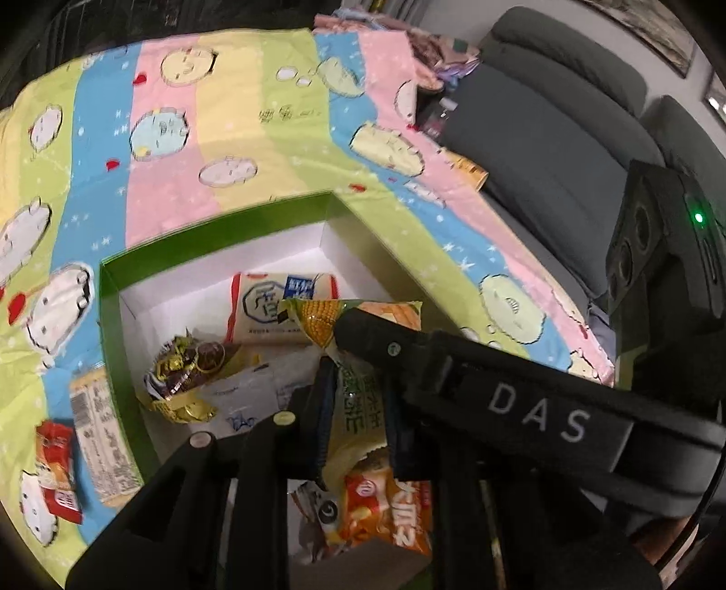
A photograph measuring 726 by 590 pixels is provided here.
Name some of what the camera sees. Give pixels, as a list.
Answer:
- green box (113, 290)

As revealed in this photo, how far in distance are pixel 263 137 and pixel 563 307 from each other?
0.592 meters

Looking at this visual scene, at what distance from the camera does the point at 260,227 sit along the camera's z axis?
20.7cm

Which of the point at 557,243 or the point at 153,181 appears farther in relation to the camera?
the point at 557,243

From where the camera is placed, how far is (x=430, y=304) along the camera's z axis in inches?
7.63

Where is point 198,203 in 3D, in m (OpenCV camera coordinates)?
(-0.191, -0.109, 0.267)

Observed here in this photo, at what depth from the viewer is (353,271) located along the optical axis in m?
0.239

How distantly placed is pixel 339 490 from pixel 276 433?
0.253 ft

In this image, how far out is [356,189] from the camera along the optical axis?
37.2 cm

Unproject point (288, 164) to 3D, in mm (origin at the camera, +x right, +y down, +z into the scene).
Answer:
(-109, -193, 359)

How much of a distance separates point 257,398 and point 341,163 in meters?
0.390

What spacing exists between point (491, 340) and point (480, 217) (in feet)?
0.954

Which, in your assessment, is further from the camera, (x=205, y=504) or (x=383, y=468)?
(x=383, y=468)

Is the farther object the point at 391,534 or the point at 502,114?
the point at 502,114

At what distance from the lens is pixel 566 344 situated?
0.331 metres

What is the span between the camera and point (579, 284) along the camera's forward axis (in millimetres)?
517

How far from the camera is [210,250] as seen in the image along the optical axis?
188 mm

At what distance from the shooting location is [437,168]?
529 mm
